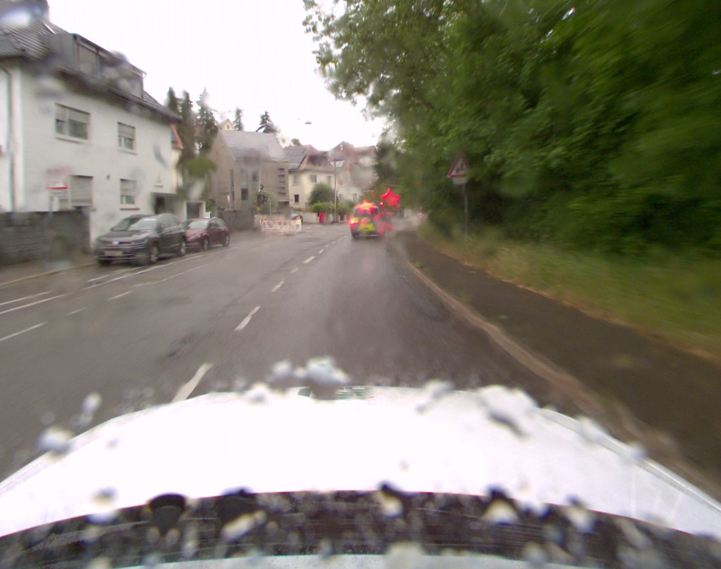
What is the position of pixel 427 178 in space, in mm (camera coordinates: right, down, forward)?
(2804, -4458, 19034)

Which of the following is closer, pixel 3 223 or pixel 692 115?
pixel 692 115

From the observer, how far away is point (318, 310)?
753 cm

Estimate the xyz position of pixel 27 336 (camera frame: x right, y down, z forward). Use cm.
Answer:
(-438, 67, 585)

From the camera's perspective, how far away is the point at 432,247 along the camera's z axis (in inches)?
716

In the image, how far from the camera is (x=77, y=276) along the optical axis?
12.3m

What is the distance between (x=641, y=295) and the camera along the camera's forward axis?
604 cm

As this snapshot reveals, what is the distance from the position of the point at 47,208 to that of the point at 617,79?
64.0 ft

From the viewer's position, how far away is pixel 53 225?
14868mm

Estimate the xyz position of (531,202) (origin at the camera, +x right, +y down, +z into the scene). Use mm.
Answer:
(4499, -2191, 12245)

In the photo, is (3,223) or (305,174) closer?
(3,223)

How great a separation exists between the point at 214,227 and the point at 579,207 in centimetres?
1578

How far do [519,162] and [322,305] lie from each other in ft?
16.3

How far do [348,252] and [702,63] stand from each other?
14.1 metres

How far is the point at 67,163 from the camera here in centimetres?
1817

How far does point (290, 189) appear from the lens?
2812 inches

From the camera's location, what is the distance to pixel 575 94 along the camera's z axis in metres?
8.76

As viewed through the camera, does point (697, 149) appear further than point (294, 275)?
No

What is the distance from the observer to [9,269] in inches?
495

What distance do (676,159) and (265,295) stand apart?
6669 mm

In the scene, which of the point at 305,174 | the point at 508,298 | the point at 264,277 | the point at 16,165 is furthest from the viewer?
the point at 305,174

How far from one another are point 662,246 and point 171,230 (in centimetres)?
1424

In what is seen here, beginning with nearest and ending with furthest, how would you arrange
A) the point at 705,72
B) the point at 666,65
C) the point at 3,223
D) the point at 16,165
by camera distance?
the point at 705,72 < the point at 666,65 < the point at 3,223 < the point at 16,165
